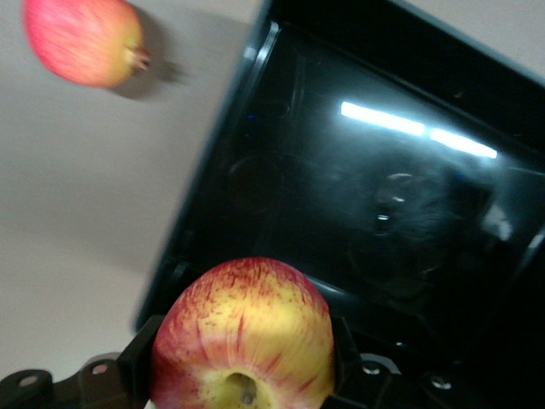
Q1. Find which of the surface at [67, 297] and the surface at [382, 43] lies farther from the camera.
A1. I think the surface at [67, 297].

Q2. Please tell me the depth of the surface at [363, 298] as seen from the camera.
A2. Its depth is about 35.9 centimeters.

Q3. Please give distance of the surface at [67, 297] from the surface at [362, 160].
A3. Straight line: 33.7 centimeters.

Q4. What is the direct line distance between the surface at [363, 298] and the surface at [438, 287]?
A4. Roughly 7.8 centimeters in a straight line.

